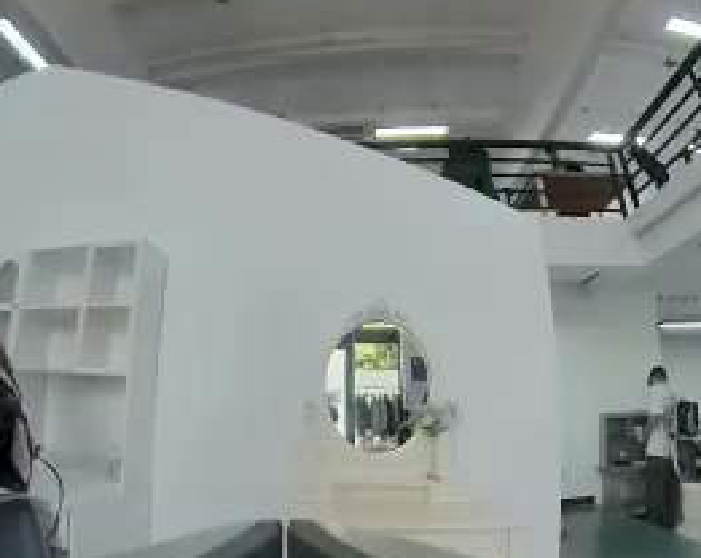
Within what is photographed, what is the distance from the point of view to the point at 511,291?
71.76 inches

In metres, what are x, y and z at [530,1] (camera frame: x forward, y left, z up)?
(3.866, -1.974, 2.949)

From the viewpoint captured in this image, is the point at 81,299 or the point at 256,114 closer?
the point at 81,299

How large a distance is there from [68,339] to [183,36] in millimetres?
4307

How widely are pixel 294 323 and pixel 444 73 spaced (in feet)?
14.77

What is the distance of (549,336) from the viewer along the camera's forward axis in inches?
69.74

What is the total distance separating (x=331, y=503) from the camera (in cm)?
148.0

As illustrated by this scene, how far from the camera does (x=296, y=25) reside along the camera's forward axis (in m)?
4.49

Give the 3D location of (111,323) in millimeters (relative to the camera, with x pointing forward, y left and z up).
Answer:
(1715, 1136, -198)

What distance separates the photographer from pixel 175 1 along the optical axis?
3.99m

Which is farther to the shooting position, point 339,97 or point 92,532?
point 339,97

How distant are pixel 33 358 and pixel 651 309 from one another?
556.4cm

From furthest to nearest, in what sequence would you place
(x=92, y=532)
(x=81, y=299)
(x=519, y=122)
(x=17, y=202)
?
1. (x=519, y=122)
2. (x=17, y=202)
3. (x=81, y=299)
4. (x=92, y=532)

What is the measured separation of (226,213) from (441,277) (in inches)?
42.86

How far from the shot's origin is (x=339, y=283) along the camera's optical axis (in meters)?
1.84

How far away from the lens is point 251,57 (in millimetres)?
4724

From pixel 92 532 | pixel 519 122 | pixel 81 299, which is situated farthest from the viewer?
pixel 519 122

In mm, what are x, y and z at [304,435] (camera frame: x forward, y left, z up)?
(1659, 186, -678)

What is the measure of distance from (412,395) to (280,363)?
23.55 inches

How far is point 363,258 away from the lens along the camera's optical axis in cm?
186.4

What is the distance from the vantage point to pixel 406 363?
1770 millimetres

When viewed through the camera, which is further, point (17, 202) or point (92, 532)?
point (17, 202)

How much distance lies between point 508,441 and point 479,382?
28.8 centimetres
